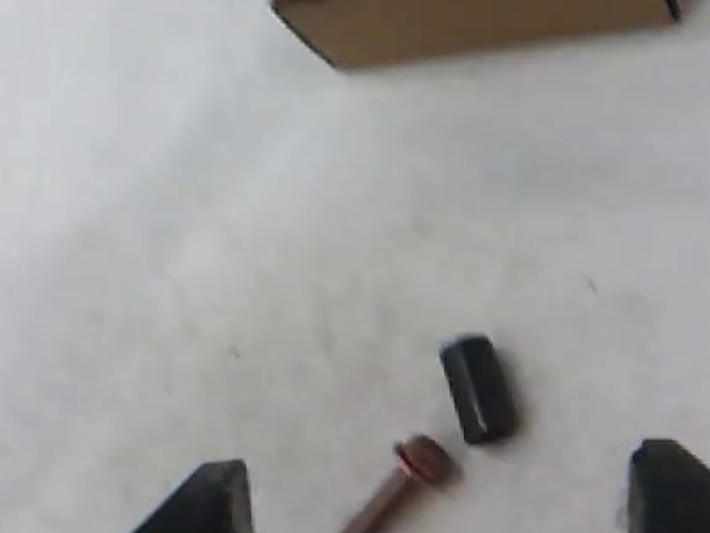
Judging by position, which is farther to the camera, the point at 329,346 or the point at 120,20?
the point at 120,20

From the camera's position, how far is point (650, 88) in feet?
0.913

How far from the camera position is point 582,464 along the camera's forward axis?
248 millimetres

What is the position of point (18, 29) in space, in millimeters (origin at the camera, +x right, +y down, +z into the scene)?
(-162, -115, 442)

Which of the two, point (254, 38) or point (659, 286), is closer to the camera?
point (659, 286)

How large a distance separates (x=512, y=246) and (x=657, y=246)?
0.153ft

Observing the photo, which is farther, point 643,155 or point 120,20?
point 120,20

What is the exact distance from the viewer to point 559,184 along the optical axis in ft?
0.926

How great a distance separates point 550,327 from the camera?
0.876 feet

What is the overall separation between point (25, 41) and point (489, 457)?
0.312 metres

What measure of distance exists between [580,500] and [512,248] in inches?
3.25

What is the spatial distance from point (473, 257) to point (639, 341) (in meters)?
0.063

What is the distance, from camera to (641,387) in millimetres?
247

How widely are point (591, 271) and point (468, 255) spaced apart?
0.043m

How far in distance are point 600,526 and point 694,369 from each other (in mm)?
51

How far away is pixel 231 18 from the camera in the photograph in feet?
1.255

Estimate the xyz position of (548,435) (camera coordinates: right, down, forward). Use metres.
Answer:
(0.057, 0.050, 0.255)

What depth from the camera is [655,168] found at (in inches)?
10.54

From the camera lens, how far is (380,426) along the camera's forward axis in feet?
0.930

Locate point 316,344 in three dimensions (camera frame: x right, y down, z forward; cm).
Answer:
(-1.3, 2.7, 30.6)

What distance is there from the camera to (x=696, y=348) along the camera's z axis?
0.797 feet
